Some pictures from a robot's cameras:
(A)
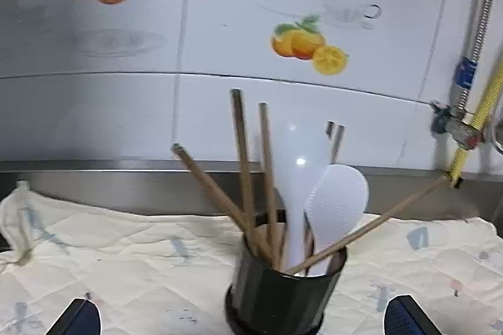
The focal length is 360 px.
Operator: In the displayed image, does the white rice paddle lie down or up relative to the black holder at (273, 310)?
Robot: Up.
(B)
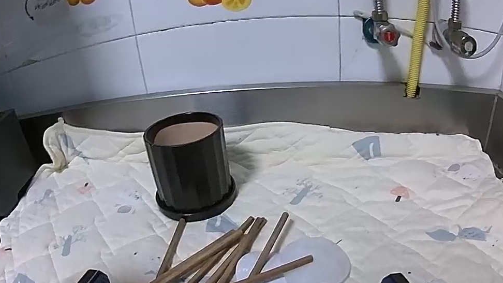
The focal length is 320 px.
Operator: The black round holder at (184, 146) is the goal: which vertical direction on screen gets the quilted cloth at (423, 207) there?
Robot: Up.
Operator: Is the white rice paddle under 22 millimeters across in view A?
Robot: No.
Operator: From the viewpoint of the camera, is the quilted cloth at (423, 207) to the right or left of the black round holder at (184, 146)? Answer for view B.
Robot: Right.
